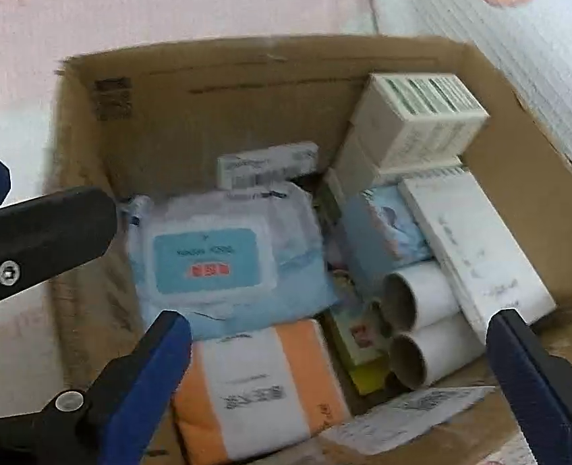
Locate a blue wet-wipe pack with one point. Don't guess: give unknown if it isn't shown.
[211, 256]
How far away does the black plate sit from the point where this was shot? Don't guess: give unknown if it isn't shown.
unknown
Any orange-and-white pack in view?
Yep.
Estimate the real-world distance between the spot at [264, 86] and the spot at [431, 326].
About 19.7 cm.
green-striped white carton visible?
Yep.
Give the pixel coordinates of an open cardboard box. Don't guess: give unknown if it isn't shown.
[226, 79]
